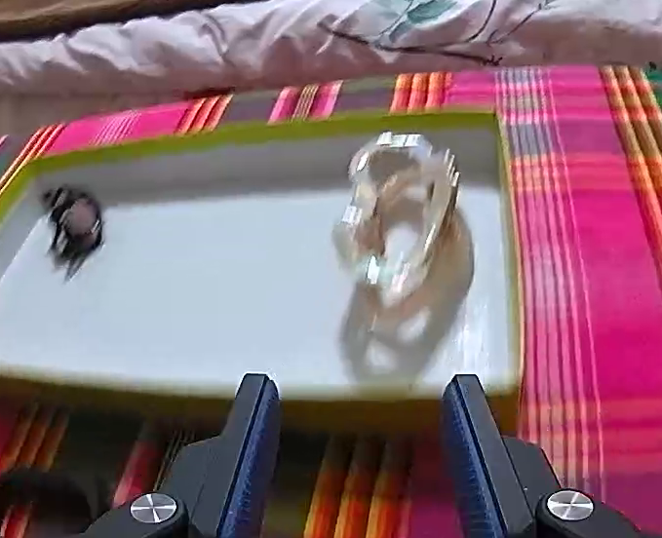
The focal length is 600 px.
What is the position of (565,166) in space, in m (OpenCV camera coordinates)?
(0.118, -0.051, 0.282)

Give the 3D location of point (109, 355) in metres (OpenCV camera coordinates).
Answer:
(-0.099, 0.039, 0.254)

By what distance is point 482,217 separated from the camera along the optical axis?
0.874ft

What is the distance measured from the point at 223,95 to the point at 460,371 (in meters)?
0.555

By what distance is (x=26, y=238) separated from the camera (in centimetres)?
33.5

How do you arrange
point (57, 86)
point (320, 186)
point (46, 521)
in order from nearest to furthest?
point (46, 521)
point (320, 186)
point (57, 86)

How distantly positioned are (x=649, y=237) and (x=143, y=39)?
62.2cm

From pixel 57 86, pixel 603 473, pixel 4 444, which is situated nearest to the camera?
pixel 603 473

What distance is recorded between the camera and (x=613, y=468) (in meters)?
0.176

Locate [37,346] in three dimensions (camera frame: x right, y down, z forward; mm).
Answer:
(-143, 39, 267)

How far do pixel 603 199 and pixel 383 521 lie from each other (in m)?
0.179

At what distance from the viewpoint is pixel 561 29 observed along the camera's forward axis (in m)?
0.529

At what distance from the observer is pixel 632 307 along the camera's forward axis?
0.218 metres

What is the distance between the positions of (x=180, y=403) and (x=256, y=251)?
0.097 meters

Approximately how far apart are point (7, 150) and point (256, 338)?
321mm

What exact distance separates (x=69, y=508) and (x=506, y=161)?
0.226 m

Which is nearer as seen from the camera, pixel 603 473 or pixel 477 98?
pixel 603 473

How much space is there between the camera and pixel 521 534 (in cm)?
7.4

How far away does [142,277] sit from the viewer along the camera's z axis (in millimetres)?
285

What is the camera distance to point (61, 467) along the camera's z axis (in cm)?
22.1

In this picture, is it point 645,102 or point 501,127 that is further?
point 645,102

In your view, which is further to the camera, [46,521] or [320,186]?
[320,186]

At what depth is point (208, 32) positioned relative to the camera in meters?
0.648
